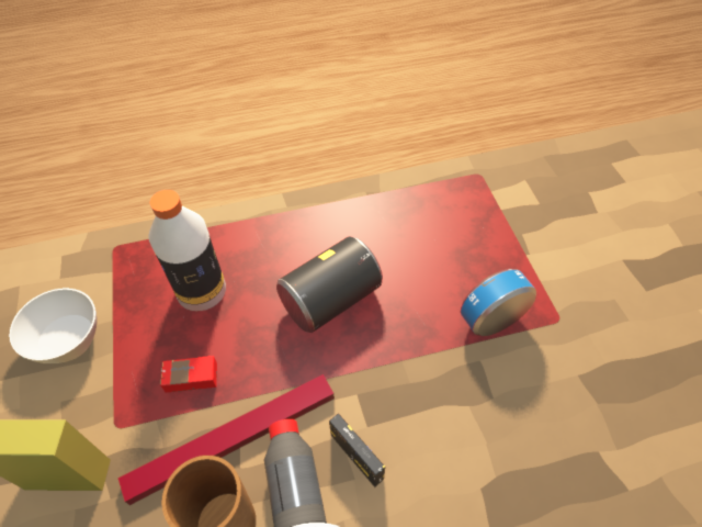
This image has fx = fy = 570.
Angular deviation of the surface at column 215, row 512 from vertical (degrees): 90 deg
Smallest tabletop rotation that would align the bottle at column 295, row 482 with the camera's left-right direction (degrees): 76 deg
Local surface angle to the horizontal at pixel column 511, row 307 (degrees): 90 deg
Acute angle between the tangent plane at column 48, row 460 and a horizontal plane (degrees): 89 deg
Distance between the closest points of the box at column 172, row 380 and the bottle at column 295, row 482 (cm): 8.8 centimetres
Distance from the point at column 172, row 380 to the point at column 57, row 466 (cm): 14.4 centimetres
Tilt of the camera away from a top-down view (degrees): 36 deg
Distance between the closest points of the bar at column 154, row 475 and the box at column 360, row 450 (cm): 3.3 centimetres
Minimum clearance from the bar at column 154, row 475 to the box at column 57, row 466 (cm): 1.8 centimetres
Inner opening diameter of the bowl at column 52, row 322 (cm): 9.1 centimetres
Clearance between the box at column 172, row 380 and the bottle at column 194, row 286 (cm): 7.6 centimetres
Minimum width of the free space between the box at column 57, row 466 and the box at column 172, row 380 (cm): 8.6 centimetres
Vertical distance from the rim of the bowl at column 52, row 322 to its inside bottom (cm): 3.5 centimetres
